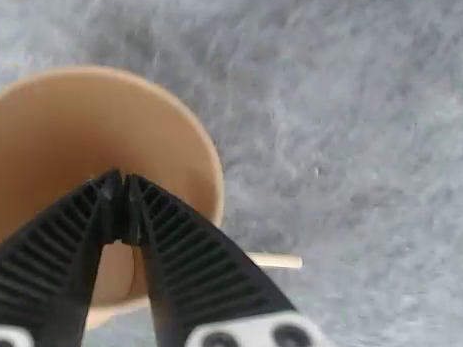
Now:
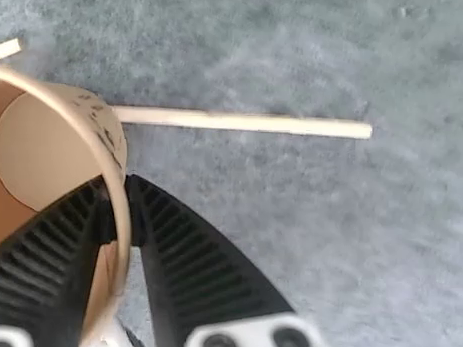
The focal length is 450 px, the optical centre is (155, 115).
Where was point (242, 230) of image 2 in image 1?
hidden
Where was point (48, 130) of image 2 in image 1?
hidden
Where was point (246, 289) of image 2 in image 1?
on the gripper
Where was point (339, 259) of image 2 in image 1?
out of view
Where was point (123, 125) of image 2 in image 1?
hidden
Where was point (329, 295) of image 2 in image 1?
out of view
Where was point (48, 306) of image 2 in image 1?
on the gripper
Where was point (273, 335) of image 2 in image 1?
on the gripper
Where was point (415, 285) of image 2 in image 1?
out of view
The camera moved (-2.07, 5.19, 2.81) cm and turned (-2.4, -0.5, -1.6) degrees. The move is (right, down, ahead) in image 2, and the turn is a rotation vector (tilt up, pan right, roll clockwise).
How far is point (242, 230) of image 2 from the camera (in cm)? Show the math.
Match in image 1: hidden, so can't triangulate
Depth by eye ≈ 22.0 cm
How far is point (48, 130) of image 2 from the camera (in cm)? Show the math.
Match in image 1: hidden, so can't triangulate
Depth by eye ≈ 18.7 cm
